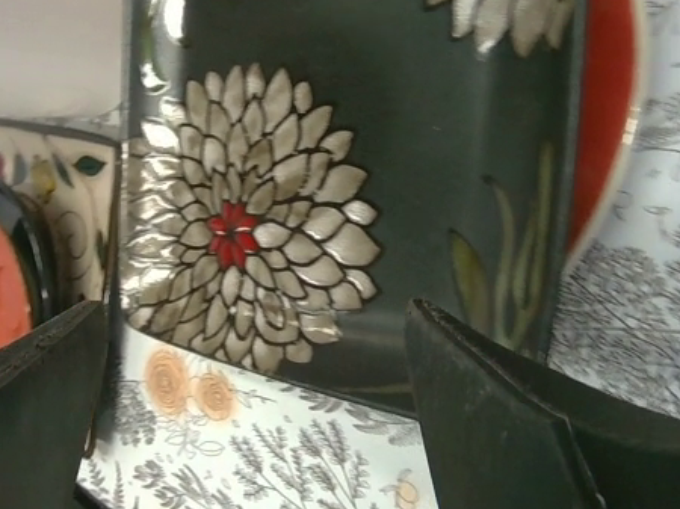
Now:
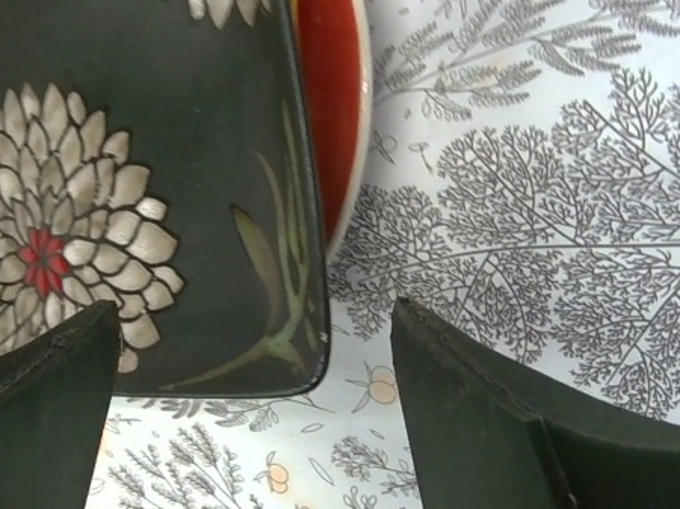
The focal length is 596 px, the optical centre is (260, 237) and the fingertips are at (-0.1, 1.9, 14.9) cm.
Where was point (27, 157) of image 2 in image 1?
[239, 133]
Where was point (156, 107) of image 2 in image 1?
[389, 115]
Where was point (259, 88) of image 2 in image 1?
[515, 122]
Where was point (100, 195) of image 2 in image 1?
[307, 186]
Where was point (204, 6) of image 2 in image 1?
[470, 26]
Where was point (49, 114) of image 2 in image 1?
[272, 96]
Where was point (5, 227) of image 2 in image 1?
[200, 193]
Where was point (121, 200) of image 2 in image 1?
[329, 196]
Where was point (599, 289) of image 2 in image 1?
out of view
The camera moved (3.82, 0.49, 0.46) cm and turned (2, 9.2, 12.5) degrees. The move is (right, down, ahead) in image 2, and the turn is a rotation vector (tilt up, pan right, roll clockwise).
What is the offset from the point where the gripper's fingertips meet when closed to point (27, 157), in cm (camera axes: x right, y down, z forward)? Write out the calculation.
Same point in image 1: (239, 133)
Lens distortion: small
Without the rotation = (239, 133) rotated by (-2, -9.2, -12.5) degrees = (123, 170)
Shift in x = 123 - 27 = 96 px
Pixels from centre = 123 - 260 = -137 px
Depth = (focal length * move right - pixels from centre * move ahead) / shift = (596 * 3.82 - (-137) * 0.46) / 96 = (2276.72 - (-63.02)) / 96 = 2339.74 / 96 = 24.4 cm
Right of the camera = (x - centre x) * depth / focal length = (27 - 260) * 24.4 / 596 = -9.5 cm
Down from the camera = (y - centre y) * depth / focal length = (157 - 237) * 24.4 / 596 = -3.3 cm
Offset = (right, down, depth) - fingertips = (-9.5, -3.3, 24.4) - (-0.1, 1.9, 14.9) = (-9.4, -5.2, 9.5) cm
Between the fingers? no
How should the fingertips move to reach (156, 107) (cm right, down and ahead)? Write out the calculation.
Same point in image 1: (389, 115)
Lens distortion: small
Without the rotation = (389, 115) rotated by (-2, -9.2, -12.5) degrees = (265, 124)
Shift in x = 265 - 156 = 109 px
Pixels from centre = 265 - 260 = 5 px
Depth = (focal length * move right - pixels from centre * move ahead) / shift = (596 * 3.82 - 5 * 0.46) / 109 = (2276.72 - 2.3) / 109 = 2274.42 / 109 = 20.9 cm
Right of the camera = (x - centre x) * depth / focal length = (156 - 260) * 20.9 / 596 = -3.6 cm
Down from the camera = (y - centre y) * depth / focal length = (107 - 237) * 20.9 / 596 = -4.6 cm
Offset = (right, down, depth) - fingertips = (-3.6, -4.6, 20.9) - (-0.1, 1.9, 14.9) = (-3.5, -6.5, 6.0) cm
Between the fingers? no
